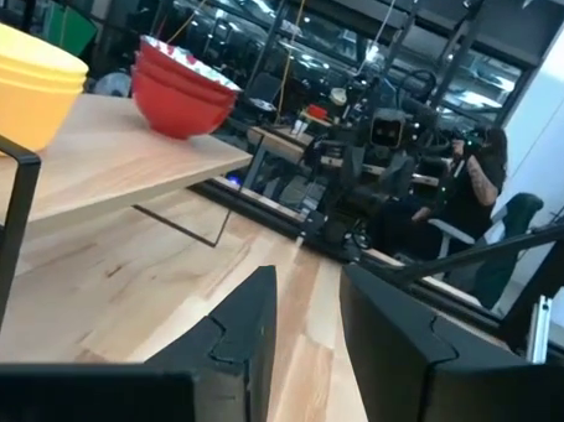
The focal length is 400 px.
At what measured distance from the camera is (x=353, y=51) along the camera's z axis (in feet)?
14.38

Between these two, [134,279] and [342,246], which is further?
[342,246]

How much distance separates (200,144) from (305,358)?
0.898 ft

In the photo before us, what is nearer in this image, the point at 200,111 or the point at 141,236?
the point at 200,111

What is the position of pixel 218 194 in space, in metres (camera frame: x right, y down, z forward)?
(-0.123, -0.031, 0.779)

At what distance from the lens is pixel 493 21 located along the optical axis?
4057 millimetres

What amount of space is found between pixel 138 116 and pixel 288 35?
4.37 metres

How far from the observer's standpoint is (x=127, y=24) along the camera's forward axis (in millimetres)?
4606

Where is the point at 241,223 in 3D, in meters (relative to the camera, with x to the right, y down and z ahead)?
(-0.075, 0.023, 0.729)

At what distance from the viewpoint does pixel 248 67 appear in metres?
4.58

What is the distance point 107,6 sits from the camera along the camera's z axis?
4.56 meters

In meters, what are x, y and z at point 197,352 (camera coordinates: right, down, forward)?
(-0.013, 0.022, 0.061)

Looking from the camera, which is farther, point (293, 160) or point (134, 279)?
point (293, 160)

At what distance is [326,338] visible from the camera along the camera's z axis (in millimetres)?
485

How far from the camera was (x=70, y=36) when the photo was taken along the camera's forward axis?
14.830ft

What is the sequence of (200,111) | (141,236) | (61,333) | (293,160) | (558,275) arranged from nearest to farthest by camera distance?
(61,333), (200,111), (141,236), (558,275), (293,160)

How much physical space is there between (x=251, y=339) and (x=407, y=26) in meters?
4.82

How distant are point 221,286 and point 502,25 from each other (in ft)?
15.28

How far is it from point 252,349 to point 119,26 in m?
5.38

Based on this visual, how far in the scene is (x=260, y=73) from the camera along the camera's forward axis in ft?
15.01

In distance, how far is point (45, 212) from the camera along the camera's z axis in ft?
0.63

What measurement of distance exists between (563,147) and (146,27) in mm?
4696

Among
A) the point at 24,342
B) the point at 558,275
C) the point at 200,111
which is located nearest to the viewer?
the point at 24,342
